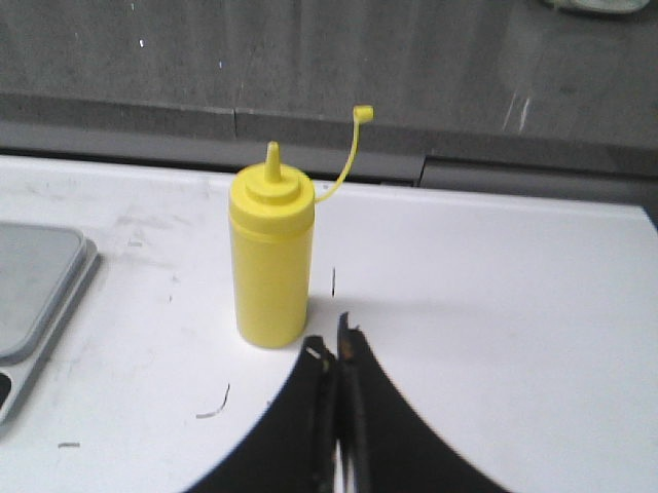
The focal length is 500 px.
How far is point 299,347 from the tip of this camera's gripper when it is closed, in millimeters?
343

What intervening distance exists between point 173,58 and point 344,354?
2.025 feet

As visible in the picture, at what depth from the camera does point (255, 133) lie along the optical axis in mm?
575

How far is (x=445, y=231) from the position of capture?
0.578 meters

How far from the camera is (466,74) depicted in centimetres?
66.9

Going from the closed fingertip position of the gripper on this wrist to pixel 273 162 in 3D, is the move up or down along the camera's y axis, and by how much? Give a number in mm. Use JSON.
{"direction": "up", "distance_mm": 79}

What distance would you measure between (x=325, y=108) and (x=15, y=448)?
42.7cm

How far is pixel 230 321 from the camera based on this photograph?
1.530 feet

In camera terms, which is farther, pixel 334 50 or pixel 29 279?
pixel 334 50

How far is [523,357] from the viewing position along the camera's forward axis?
463 mm

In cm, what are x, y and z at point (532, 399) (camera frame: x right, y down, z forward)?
(17.5, 14.0, 43.3)

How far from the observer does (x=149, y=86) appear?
579mm

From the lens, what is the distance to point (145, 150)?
0.609 metres

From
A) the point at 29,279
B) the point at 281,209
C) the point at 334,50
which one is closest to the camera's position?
the point at 281,209

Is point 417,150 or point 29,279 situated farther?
point 417,150

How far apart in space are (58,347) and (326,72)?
431mm

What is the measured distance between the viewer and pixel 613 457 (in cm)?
40.1

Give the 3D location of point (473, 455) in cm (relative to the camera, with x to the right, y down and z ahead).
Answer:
(11.4, 17.1, 39.5)

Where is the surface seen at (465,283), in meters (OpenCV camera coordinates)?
(0.144, 0.051, 0.523)

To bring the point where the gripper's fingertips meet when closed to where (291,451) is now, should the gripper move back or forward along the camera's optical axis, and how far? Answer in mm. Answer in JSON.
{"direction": "back", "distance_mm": 47}

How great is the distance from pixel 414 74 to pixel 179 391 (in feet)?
1.561

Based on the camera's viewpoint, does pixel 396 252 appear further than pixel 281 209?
Yes

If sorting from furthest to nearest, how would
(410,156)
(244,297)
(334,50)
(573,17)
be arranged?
(573,17) > (334,50) > (410,156) > (244,297)

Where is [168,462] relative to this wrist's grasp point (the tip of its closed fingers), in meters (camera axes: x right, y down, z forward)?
(-0.118, 0.135, 0.257)

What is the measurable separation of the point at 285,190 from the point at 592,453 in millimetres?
318

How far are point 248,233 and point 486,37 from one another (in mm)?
596

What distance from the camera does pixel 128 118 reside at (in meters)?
0.563
